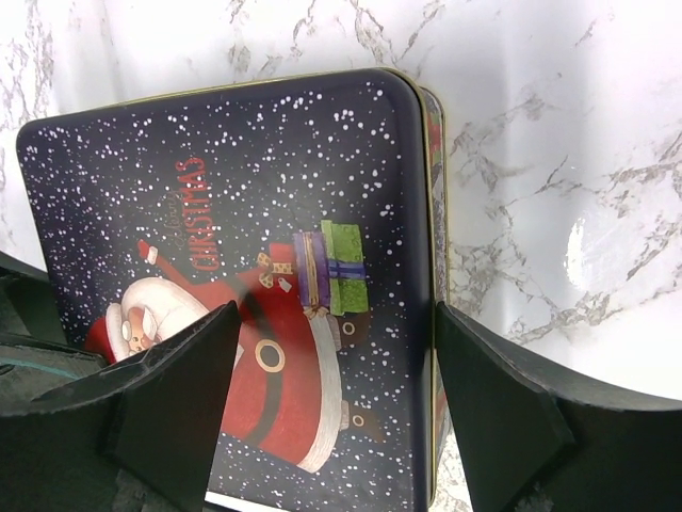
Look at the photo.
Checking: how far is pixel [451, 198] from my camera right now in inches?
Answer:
7.0 inches.
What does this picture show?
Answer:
Black gripper fingers are around the edge of a dark, snow-speckled Christmas tin with Santa carrying presents on it, set on a white marble-patterned surface.
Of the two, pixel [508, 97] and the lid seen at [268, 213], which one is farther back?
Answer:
Pixel [508, 97].
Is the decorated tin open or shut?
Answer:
The tin looks shut, with its lid on.
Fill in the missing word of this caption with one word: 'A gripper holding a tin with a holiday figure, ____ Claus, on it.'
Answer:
Santa
